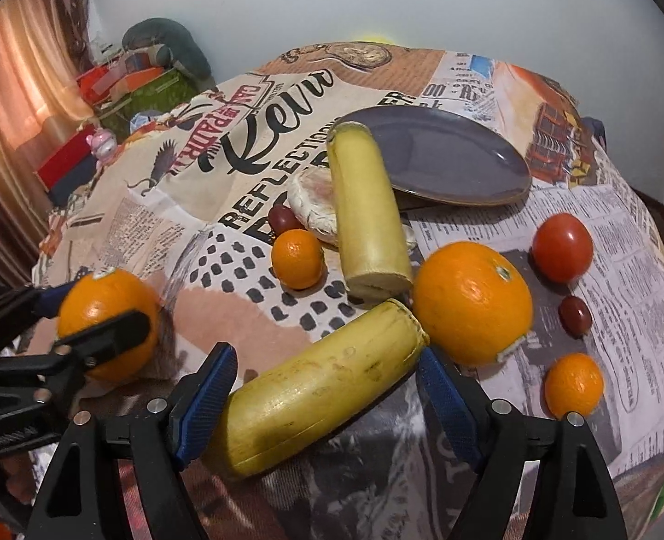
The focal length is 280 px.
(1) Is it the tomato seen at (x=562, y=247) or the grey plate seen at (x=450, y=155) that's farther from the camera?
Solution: That's the grey plate.
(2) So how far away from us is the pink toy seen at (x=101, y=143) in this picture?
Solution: 60.6cm or so.
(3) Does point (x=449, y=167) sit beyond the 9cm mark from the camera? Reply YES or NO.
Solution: YES
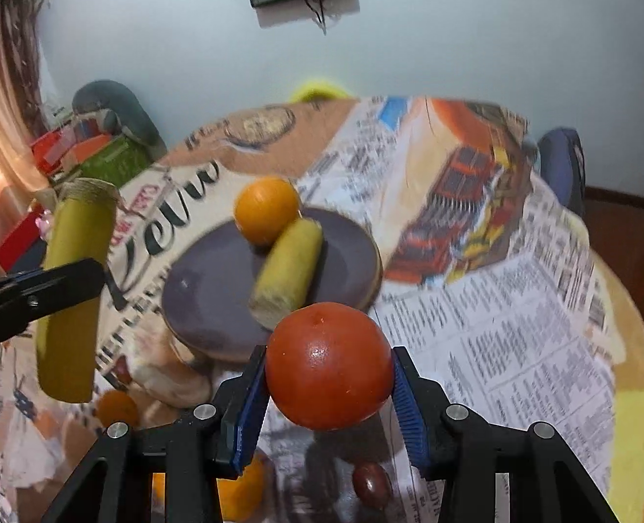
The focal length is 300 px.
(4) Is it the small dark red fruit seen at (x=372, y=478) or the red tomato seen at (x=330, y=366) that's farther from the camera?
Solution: That's the small dark red fruit.
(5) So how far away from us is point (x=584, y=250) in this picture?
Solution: 21.5cm or so.
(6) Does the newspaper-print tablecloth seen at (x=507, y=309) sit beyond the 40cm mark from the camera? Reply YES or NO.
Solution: NO
